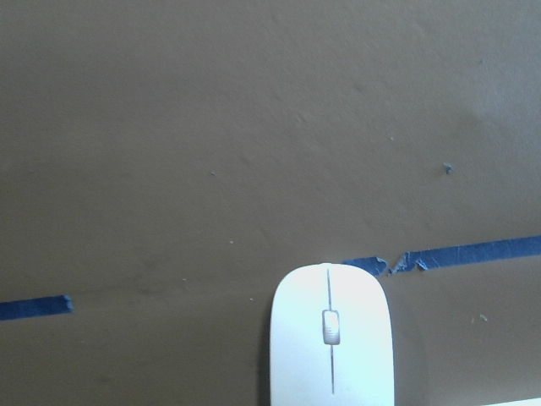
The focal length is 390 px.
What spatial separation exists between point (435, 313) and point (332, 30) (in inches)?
6.02

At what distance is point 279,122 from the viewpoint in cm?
20.0

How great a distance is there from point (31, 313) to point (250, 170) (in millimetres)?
139

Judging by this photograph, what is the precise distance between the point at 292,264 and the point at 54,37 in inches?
6.65

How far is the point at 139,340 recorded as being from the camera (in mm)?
207

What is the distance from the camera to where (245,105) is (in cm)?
20.0

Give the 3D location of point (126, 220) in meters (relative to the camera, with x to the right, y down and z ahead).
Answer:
(-0.075, 0.008, 0.205)

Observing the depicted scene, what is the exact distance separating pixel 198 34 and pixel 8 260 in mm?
155

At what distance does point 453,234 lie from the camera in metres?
0.199

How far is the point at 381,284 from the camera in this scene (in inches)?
7.94

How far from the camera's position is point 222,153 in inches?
7.93

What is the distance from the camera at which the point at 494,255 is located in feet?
0.653

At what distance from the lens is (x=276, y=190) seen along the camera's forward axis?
7.93 inches

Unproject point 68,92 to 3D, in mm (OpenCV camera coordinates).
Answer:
(-105, -58, 202)

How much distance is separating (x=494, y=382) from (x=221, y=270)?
15.3cm

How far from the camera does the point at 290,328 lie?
0.183 meters

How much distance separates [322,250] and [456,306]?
0.243ft

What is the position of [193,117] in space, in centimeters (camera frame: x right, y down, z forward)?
(-4.0, -4.5, 20.1)
